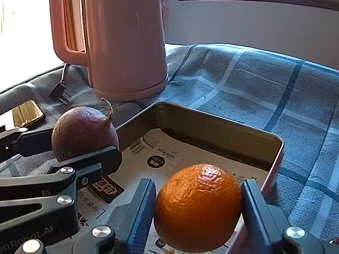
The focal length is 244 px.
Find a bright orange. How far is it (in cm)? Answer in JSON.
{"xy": [198, 208], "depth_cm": 9.9}
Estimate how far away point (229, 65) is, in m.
0.399
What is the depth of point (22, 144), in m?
0.145
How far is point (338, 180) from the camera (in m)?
0.232
